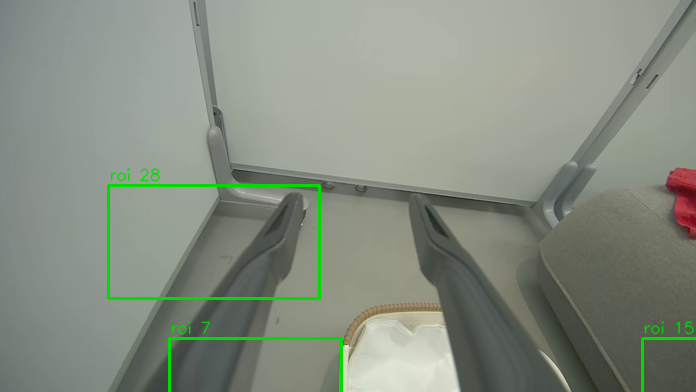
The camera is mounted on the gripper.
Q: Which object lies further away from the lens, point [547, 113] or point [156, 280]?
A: It would be point [547, 113].
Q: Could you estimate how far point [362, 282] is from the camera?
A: It's roughly 59.6 centimeters from the lens.
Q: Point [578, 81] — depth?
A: I'd say 59.1 centimeters.
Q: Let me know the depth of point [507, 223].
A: Roughly 83.6 centimeters from the viewpoint.
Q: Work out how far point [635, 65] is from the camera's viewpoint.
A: The depth is 57.0 centimeters.
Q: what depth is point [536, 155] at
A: Point [536, 155] sits about 71.4 centimeters away.
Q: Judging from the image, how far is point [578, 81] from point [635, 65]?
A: Roughly 13.7 centimeters in a straight line.
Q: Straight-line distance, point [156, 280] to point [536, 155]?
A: It's about 90.4 centimeters.
